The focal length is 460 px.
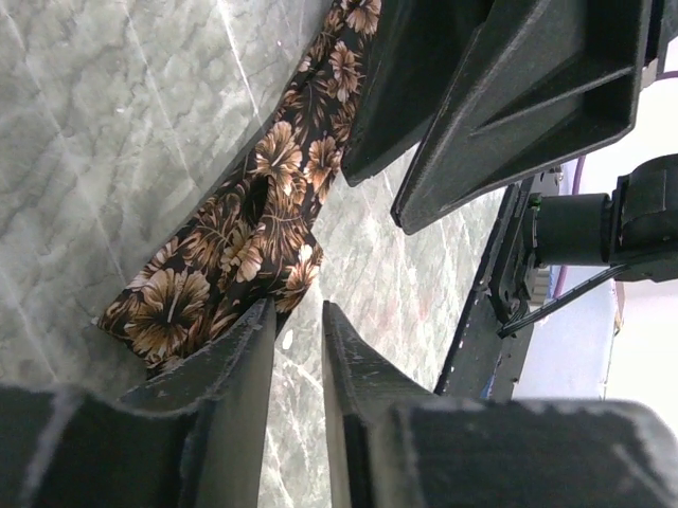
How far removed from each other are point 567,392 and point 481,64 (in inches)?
22.06

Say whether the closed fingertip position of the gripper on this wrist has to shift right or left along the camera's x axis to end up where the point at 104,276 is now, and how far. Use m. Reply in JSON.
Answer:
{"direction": "left", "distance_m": 0.057}

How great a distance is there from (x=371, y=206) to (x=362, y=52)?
0.246ft

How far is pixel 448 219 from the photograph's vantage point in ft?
1.027

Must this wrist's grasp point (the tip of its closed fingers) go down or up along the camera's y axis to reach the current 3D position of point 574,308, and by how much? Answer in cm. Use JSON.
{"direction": "down", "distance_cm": 5.2}

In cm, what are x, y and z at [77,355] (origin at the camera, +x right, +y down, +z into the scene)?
(-7.5, 2.9, 12.7)

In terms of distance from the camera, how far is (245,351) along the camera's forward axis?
9.6 centimetres

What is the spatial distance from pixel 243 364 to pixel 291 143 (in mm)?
113

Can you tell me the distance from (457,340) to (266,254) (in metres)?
0.221

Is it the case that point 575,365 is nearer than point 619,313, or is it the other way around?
point 575,365

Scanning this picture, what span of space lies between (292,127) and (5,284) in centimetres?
11.3

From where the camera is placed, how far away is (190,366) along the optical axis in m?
0.088

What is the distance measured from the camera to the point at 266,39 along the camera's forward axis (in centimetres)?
18.2

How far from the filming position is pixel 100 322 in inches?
5.08

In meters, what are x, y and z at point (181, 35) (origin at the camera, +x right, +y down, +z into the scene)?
(-0.054, -0.074, 0.153)

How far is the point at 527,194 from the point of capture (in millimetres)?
417

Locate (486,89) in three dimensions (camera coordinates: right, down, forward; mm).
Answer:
(42, -47, 132)

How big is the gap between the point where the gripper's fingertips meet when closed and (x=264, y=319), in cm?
2.8

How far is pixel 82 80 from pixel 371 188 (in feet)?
0.480

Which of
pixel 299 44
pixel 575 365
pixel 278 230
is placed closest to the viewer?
pixel 278 230

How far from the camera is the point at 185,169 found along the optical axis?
15.4cm

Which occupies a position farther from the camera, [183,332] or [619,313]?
[619,313]

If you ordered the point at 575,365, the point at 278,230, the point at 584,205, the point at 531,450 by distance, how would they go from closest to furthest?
the point at 531,450, the point at 278,230, the point at 584,205, the point at 575,365

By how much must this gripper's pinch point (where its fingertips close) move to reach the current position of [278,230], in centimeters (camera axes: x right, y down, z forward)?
(-0.7, -2.6, 0.4)

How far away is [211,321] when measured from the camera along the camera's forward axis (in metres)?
0.142

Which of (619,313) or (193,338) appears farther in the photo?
(619,313)

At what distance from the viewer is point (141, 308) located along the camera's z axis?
13.1cm
